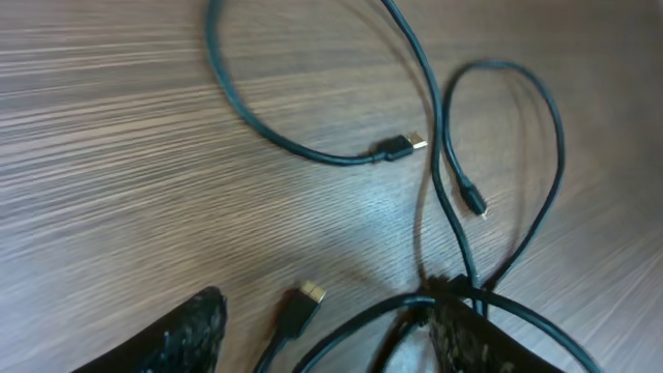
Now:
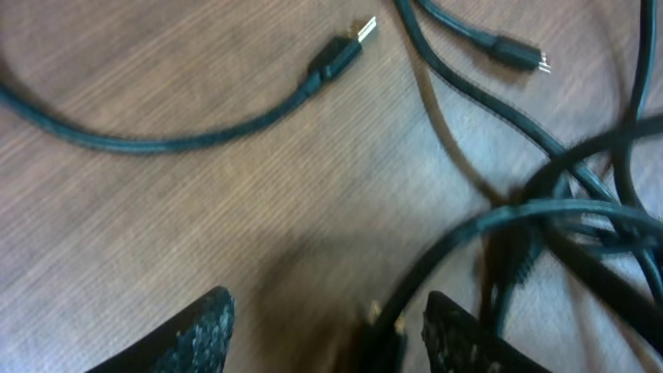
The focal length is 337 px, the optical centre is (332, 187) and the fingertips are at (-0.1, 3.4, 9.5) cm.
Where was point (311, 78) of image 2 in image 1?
[380, 152]
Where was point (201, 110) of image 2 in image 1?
[310, 132]
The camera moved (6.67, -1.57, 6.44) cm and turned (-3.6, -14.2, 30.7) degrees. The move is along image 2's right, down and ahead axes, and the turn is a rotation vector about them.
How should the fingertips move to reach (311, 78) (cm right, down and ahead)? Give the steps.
Match in image 1: (380, 152)
Lens distortion: small
Corrected for the turn = (380, 152) rotated by (3.6, 14.2, -30.7) degrees = (434, 85)
Shift in x = 434 - 311 = 123 px
Pixels from centre = 434 - 332 = 102 px
Depth = (focal length × move right - pixels from centre × move ahead) / shift = (337 × 6.67 - 102 × 6.44) / 123 = (2247.79 - 656.88) / 123 = 1590.91 / 123 = 12.9 cm
Right of the camera = (x - centre x) × depth / focal length = (311 - 332) × 12.9 / 337 = -0.8 cm
Down from the camera = (y - centre y) × depth / focal length = (78 - 187) × 12.9 / 337 = -4.2 cm
Offset = (right, down, depth) - fingertips = (-0.8, -4.2, 12.9) - (-0.1, 3.4, 9.5) = (-0.7, -7.6, 3.4) cm
Between the fingers? no
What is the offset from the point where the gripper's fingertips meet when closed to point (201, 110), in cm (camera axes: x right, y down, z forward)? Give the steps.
Match in image 1: (310, 132)
Lens distortion: small
Corrected for the turn = (310, 132) rotated by (3.6, 14.2, -30.7) degrees = (359, 108)
Shift in x = 359 - 201 = 158 px
Pixels from centre = 359 - 332 = 27 px
Depth = (focal length × move right - pixels from centre × move ahead) / shift = (337 × 6.67 - 27 × 6.44) / 158 = (2247.79 - 173.88) / 158 = 2073.91 / 158 = 13.1 cm
Right of the camera = (x - centre x) × depth / focal length = (201 - 332) × 13.1 / 337 = -5.1 cm
Down from the camera = (y - centre y) × depth / focal length = (110 - 187) × 13.1 / 337 = -3.0 cm
Offset = (right, down, depth) - fingertips = (-5.1, -3.0, 13.1) - (-0.1, 3.4, 9.5) = (-5.0, -6.4, 3.6) cm
Between the fingers? no
